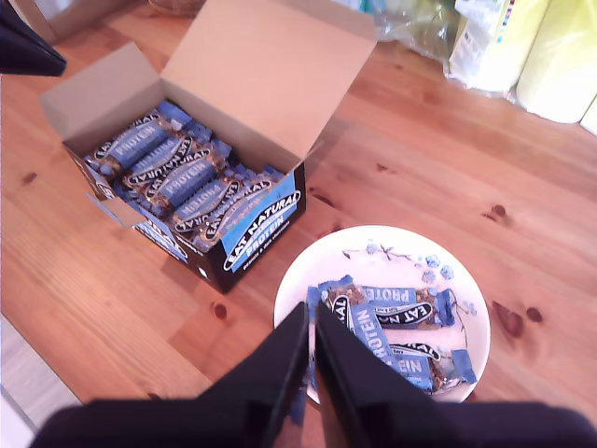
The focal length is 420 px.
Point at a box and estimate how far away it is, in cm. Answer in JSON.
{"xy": [262, 70], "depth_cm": 47.1}
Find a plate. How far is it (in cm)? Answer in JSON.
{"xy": [382, 257], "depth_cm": 44.9}
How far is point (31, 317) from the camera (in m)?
0.440
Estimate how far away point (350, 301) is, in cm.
38.2
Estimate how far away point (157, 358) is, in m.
0.410
